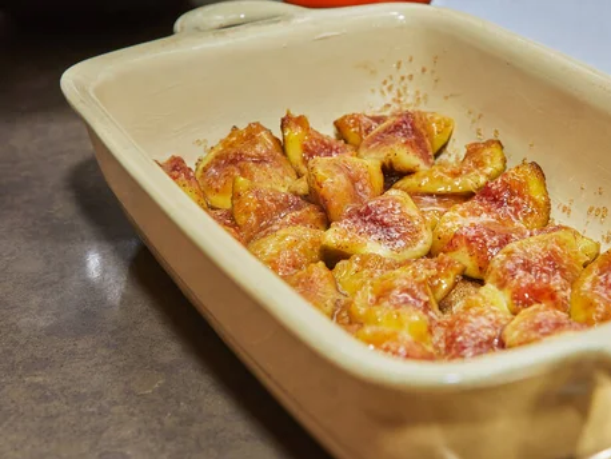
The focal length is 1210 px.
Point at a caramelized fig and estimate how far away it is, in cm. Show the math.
Location: (494, 218)
Opposite edges: (432, 252), (543, 179)
Size in pixels = sqrt((543 - 432)^2 + (252 - 179)^2) = 133 px
Actual size: about 5.5 cm
Depth = focal length * actual size / size in pixels = 1210 * 5.5 / 133 = 50.0 cm
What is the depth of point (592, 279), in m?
0.45
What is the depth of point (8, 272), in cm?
50.2
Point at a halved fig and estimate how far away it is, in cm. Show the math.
Location: (542, 267)
Opposite edges: (498, 287), (595, 242)
Size in pixels = sqrt((595 - 498)^2 + (287 - 242)^2) = 107 px
Actual size: about 4.1 cm
Depth = focal length * actual size / size in pixels = 1210 * 4.1 / 107 = 46.4 cm
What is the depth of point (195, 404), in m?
0.43
